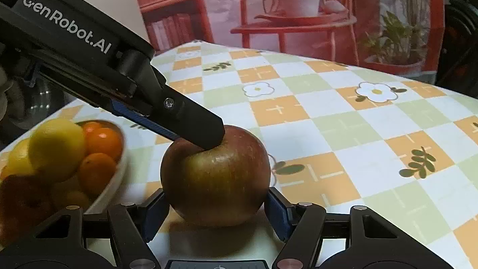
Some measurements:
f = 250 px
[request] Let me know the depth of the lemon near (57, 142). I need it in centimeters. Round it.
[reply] Estimated at 18 centimeters.
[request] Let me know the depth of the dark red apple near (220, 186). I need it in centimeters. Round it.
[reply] Estimated at 11 centimeters.
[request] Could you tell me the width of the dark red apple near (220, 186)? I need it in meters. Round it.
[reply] Somewhere near 0.05 meters.
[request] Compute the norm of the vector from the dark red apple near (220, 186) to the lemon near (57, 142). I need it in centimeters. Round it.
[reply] I get 15 centimeters.
